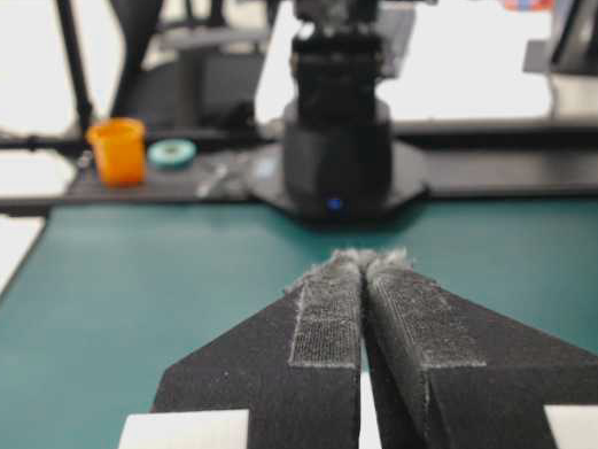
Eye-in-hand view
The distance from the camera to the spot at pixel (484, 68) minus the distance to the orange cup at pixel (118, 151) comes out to 215 mm.
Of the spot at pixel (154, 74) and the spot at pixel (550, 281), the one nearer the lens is the spot at pixel (550, 281).
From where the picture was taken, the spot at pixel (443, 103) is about 918 mm away.
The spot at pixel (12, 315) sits 636 mm from the camera.
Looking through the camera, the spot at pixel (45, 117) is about 2952 mm away.
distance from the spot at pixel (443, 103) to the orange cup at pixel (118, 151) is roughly 394 mm
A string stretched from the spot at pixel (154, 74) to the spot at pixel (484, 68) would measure 877 mm.
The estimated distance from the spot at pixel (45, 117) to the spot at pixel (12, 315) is 2483 mm.
